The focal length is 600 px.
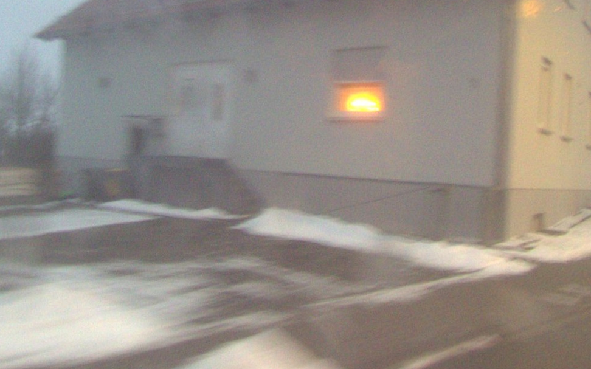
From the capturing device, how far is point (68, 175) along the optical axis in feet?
57.1

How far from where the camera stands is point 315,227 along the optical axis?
10524 mm

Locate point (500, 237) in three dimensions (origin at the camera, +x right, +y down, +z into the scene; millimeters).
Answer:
(3327, 838, 10572)

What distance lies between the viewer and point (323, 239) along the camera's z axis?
33.4ft

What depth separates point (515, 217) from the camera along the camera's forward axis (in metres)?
11.0

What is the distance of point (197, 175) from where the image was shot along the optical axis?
47.9ft

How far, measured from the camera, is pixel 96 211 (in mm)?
12645

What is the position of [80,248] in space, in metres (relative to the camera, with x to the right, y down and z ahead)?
(-3.02, 0.87, 8.22)

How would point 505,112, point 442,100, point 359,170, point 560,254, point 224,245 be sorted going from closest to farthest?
point 224,245
point 560,254
point 505,112
point 442,100
point 359,170

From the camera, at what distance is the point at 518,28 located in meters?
10.7

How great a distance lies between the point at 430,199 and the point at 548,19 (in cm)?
434

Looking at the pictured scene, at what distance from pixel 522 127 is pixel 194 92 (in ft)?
24.8

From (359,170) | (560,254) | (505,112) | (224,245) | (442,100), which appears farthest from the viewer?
(359,170)

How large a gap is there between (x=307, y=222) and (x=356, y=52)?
147 inches

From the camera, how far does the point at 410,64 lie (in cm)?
1172

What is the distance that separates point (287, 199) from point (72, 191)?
762 cm

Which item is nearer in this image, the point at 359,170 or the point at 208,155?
the point at 359,170

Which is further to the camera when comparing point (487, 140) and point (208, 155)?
point (208, 155)

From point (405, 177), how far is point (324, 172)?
183 centimetres

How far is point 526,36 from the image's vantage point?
1091 cm

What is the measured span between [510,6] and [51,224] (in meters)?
8.79

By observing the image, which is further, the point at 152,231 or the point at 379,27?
the point at 379,27

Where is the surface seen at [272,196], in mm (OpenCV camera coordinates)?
(-529, 241, 13416)
